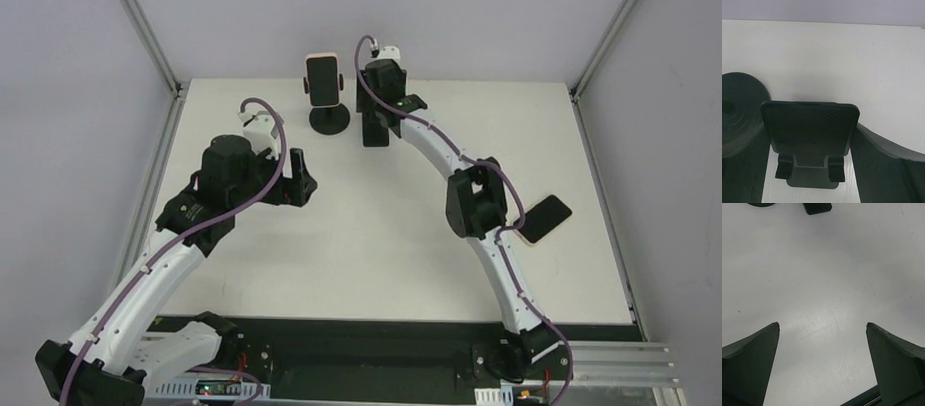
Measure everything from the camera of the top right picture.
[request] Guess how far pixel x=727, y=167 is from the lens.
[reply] 2.6 in
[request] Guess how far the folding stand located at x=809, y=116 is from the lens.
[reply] 4.3 in
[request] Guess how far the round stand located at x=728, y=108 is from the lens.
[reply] 8.7 in
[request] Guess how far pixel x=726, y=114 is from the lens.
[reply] 8.9 in
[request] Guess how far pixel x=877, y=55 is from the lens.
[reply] 10.3 in
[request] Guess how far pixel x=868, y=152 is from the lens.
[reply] 3.8 in
